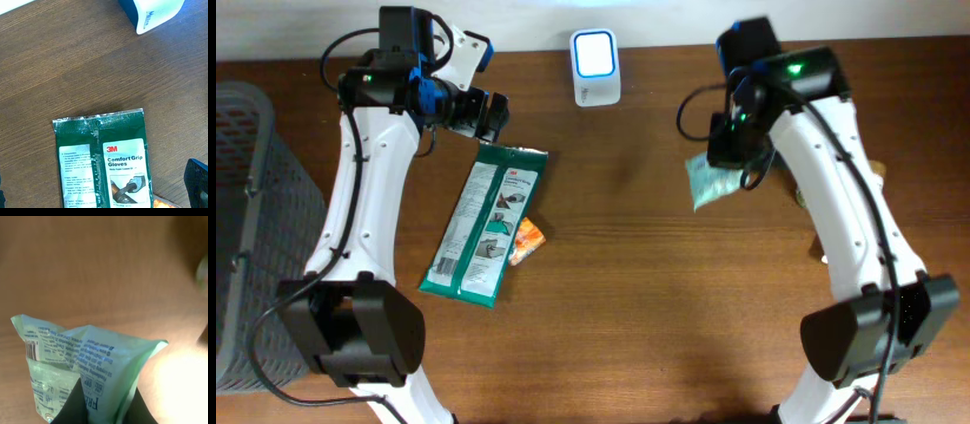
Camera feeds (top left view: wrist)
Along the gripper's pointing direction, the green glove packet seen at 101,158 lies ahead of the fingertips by 145 mm.
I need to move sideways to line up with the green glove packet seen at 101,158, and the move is 13 mm to the right.
